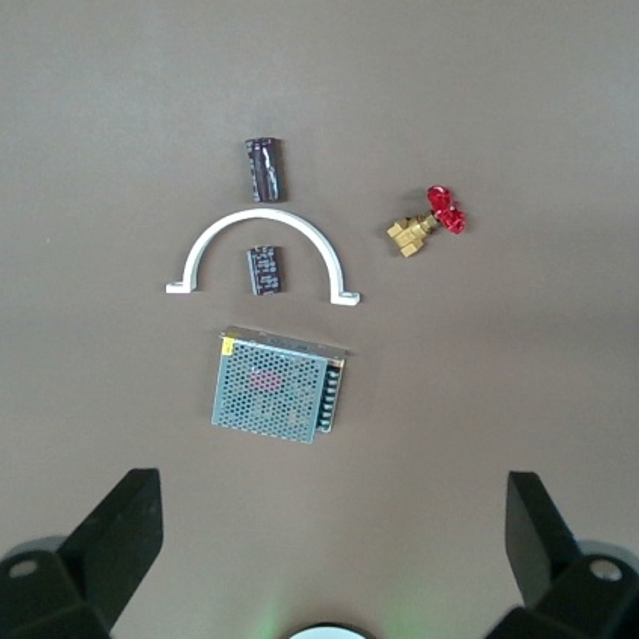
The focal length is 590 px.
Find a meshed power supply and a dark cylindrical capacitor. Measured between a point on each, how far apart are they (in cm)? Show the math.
Meshed power supply: at (277, 390), depth ≈ 61.1 cm
Dark cylindrical capacitor: at (263, 148), depth ≈ 57.8 cm
Gap in the image plane ≈ 24.5 cm
Depth gap = 61.1 − 57.8 = 3.3 cm
Distance = √(gap in the image plane² + depth gap²) = √(24.5² + 3.3²) = 24.7 cm
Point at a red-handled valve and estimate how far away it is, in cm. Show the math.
Location: (407, 231)
Opposite edges: (396, 243), (456, 202)
Span in pixels = √((456 − 396)² + (243 − 202)²) = 73 px
Real span ≈ 7.1 cm
Distance from the camera = focal length × real span / span in pixels = 590 × 7.1 / 73 = 57.4 cm
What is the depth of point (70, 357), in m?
0.65
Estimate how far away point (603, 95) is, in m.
0.57
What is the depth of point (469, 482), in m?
0.66
